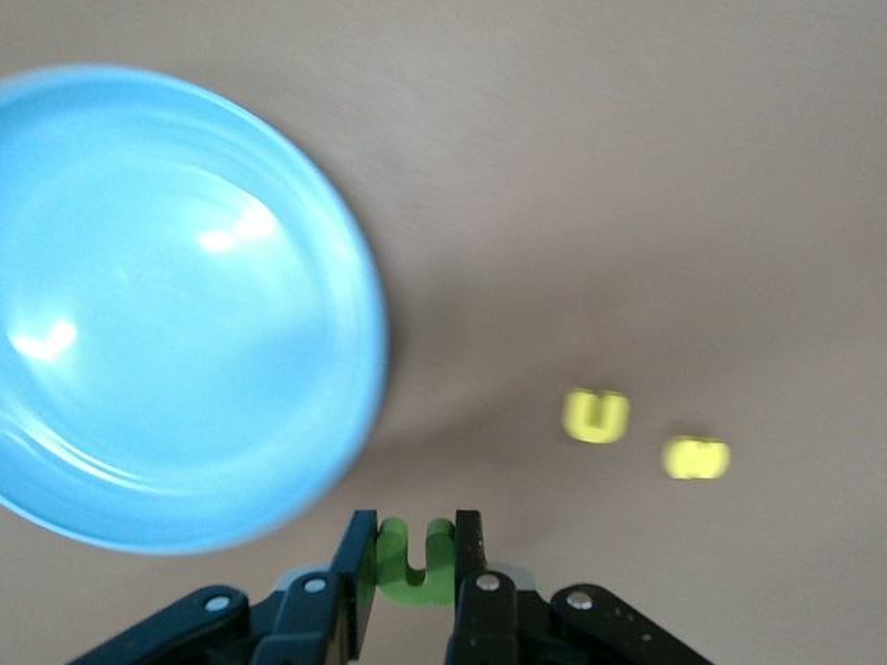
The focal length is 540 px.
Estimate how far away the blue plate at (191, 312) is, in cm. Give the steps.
Real size ≈ 19.4 cm
Edges: (193, 86), (193, 552)
Size in pixels = 552 − 86 = 466 px
Depth = focal length × real size ÷ size in pixels = 540 × 19.4 ÷ 466 = 22.5 cm
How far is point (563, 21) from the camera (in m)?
0.223
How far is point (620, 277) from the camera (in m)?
0.245
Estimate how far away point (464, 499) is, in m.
0.263
